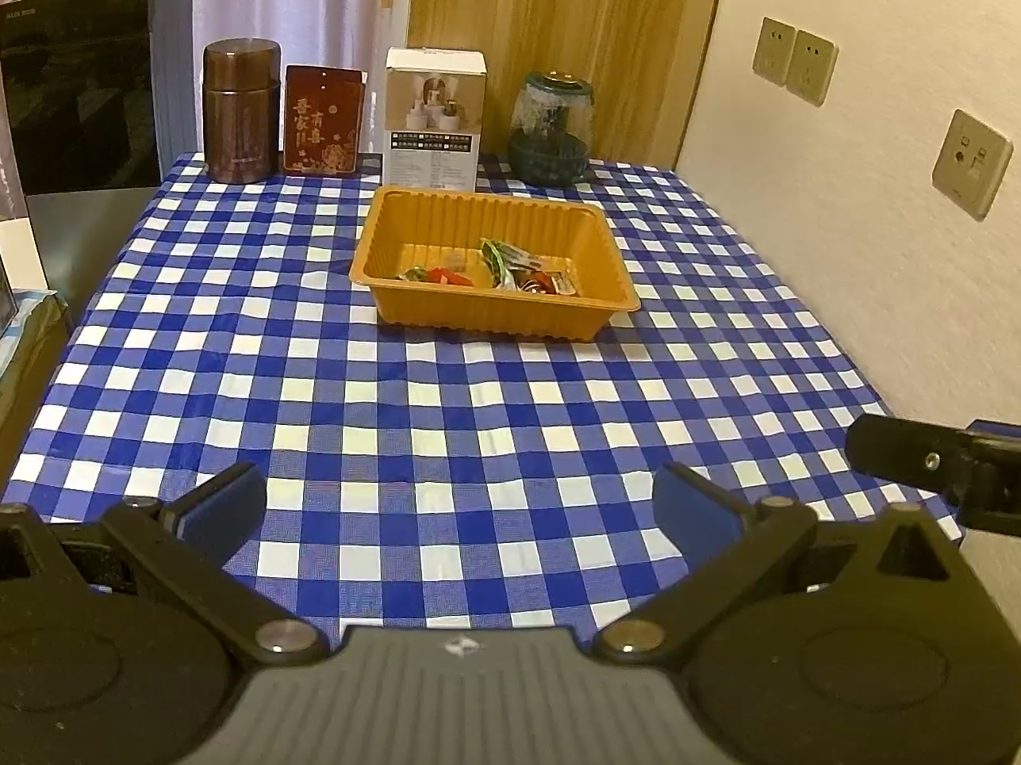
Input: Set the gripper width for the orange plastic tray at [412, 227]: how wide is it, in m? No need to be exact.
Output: 0.27 m
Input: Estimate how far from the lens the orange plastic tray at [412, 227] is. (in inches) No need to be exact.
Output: 28 in
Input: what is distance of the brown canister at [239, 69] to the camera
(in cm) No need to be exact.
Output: 70 cm
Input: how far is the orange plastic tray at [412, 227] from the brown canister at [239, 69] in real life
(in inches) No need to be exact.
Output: 13 in
